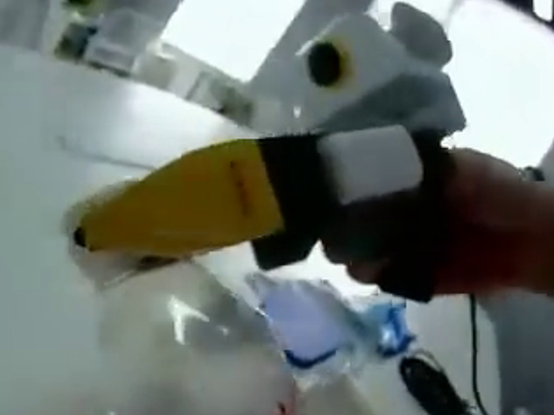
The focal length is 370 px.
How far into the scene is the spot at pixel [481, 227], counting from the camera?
Around 161 millimetres
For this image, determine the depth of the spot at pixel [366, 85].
Around 158 millimetres
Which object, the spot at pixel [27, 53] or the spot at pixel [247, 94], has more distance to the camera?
The spot at pixel [247, 94]
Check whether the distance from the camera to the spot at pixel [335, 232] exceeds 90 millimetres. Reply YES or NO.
YES
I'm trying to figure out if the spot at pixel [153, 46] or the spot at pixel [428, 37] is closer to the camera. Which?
The spot at pixel [428, 37]
